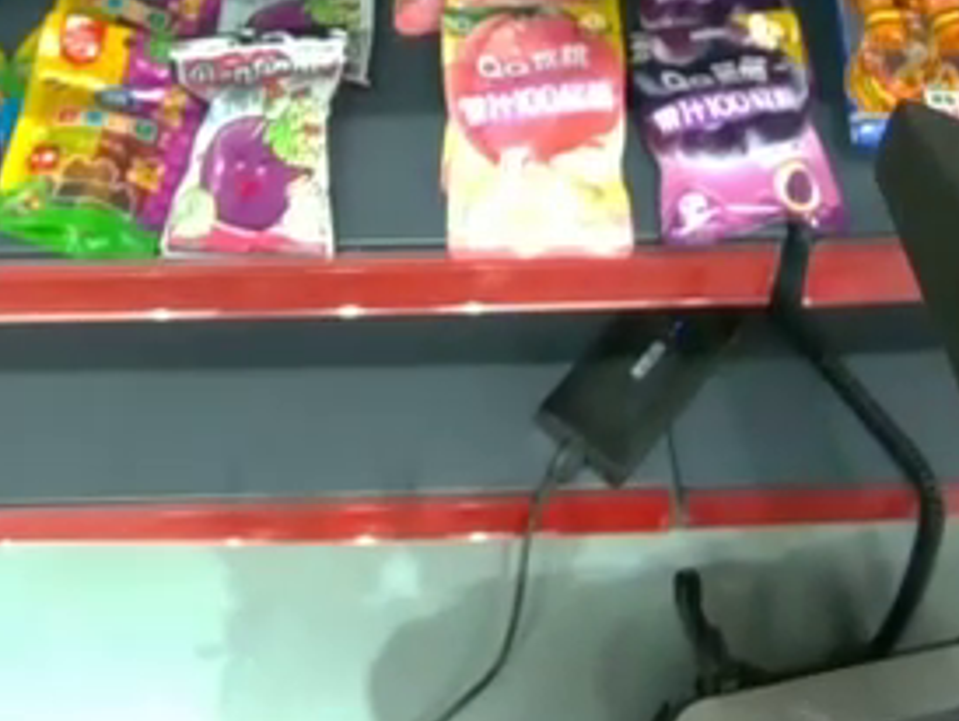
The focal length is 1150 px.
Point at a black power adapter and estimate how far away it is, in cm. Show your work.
Position in the image: (621, 397)
Edges: (600, 338), (684, 407)
Span in the image = √((684 − 600)² + (407 − 338)²) = 109 px
Real span ≈ 9.5 cm
Depth = focal length × real span / span in the image = 1150 × 9.5 / 109 = 100.2 cm
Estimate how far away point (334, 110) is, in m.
0.756
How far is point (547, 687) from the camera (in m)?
1.039
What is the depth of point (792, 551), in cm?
108.3
